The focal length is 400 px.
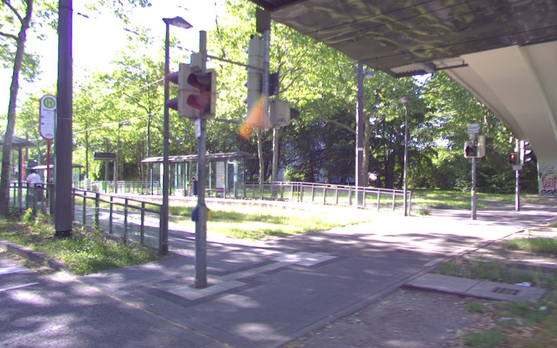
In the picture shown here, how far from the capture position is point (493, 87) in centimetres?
1716

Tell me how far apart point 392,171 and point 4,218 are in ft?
117

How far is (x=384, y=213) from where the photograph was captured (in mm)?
16146

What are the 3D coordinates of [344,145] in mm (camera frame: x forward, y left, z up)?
(42458, -7123, 2970)

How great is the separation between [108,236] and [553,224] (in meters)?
13.5

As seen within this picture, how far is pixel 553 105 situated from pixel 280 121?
66.3 ft

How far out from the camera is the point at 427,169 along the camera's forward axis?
45583 mm

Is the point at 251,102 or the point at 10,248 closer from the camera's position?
the point at 251,102

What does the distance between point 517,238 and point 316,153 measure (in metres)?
39.0

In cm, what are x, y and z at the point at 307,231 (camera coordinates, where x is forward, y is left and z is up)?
(1054, -80, -147)

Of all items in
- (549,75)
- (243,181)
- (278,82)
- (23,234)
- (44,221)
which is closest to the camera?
(278,82)

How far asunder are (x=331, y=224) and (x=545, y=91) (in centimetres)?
1315

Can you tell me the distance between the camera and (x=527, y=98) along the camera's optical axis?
17.2 m

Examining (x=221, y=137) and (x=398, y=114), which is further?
(x=221, y=137)

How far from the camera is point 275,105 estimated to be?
624 cm

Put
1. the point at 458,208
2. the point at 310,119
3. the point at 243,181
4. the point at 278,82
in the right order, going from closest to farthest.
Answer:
the point at 278,82 → the point at 458,208 → the point at 243,181 → the point at 310,119

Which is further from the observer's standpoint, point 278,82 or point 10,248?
point 10,248

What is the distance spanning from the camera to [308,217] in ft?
46.0

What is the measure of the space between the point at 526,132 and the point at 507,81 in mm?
11214

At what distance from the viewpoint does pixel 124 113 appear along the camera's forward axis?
3926 centimetres

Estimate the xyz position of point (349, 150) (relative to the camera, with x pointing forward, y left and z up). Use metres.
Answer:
(43.52, -7.88, 2.51)

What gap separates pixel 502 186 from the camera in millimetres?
33996

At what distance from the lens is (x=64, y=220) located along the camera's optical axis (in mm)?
10704
